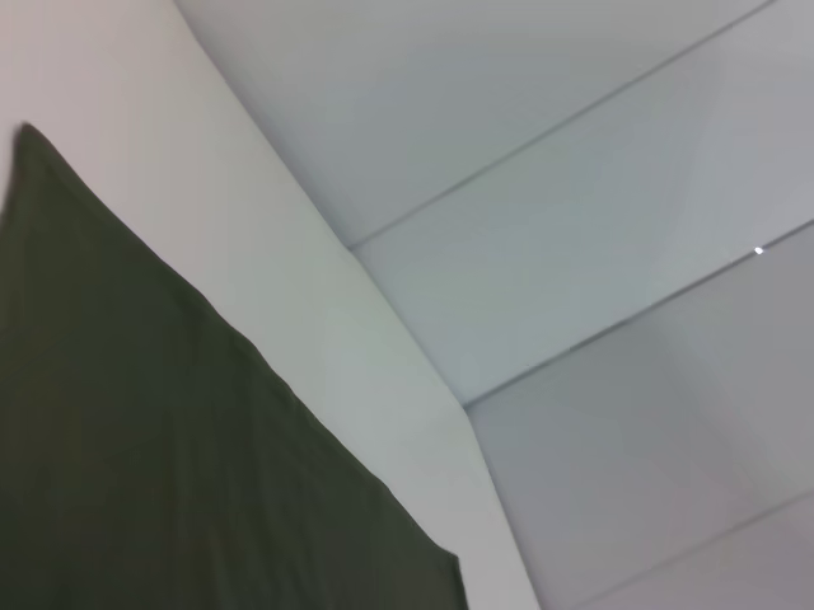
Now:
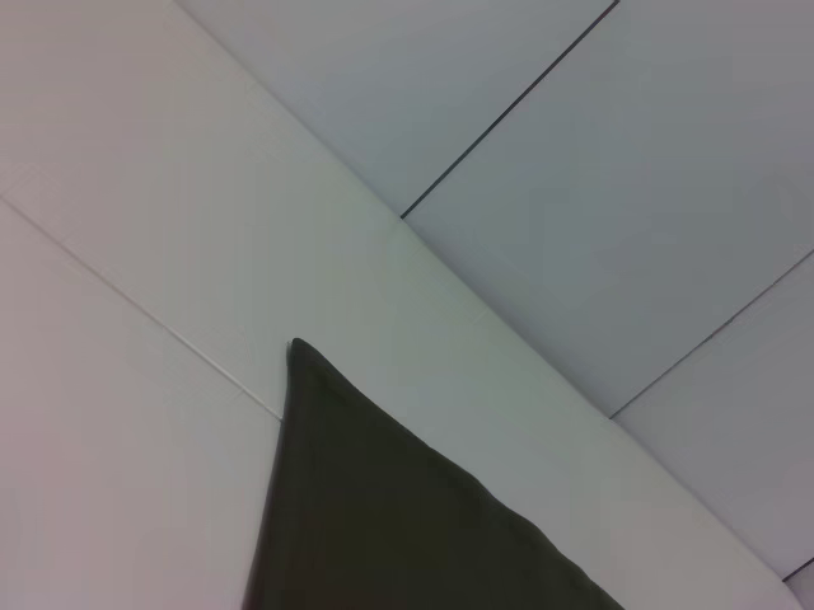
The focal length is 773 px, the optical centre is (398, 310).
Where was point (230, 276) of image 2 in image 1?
out of view
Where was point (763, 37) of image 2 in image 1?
out of view
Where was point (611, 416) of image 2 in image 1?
[349, 246]
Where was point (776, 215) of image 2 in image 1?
[531, 91]
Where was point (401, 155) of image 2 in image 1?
out of view
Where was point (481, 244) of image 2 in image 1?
[254, 51]
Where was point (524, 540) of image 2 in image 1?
[240, 356]
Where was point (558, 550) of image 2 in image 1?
[271, 367]
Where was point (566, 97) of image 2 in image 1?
out of view
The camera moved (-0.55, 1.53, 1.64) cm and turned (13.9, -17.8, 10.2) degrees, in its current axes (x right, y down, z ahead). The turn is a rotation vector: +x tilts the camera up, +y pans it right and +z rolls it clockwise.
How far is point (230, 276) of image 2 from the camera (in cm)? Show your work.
Same point in image 1: out of view, so can't triangulate
Depth ≈ 43.3 cm
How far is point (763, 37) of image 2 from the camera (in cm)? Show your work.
Same point in image 1: out of view, so can't triangulate
Depth ≈ 84.6 cm
